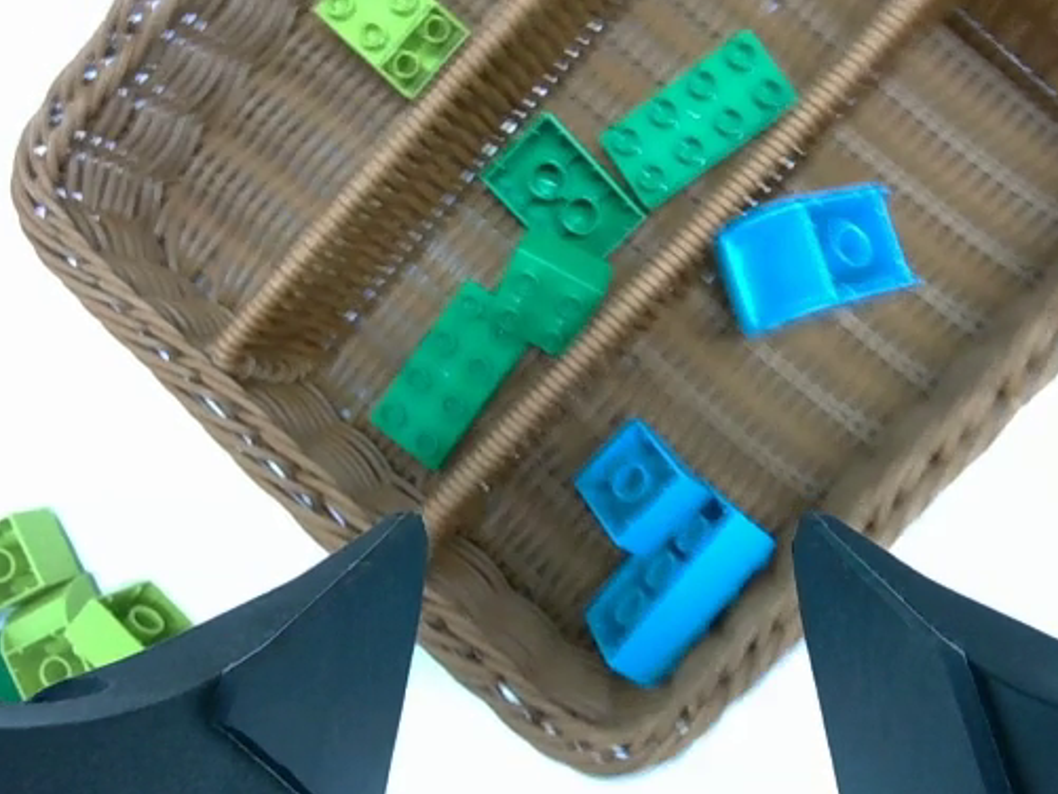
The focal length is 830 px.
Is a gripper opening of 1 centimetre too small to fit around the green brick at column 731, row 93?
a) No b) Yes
b
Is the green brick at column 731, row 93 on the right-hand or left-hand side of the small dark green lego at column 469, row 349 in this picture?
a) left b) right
b
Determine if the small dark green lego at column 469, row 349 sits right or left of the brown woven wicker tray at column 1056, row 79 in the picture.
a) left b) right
a
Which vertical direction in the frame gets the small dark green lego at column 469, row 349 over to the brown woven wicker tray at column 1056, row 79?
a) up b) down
a
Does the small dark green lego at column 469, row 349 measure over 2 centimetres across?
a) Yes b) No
a
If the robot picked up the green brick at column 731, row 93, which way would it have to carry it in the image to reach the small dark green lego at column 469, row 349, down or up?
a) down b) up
a
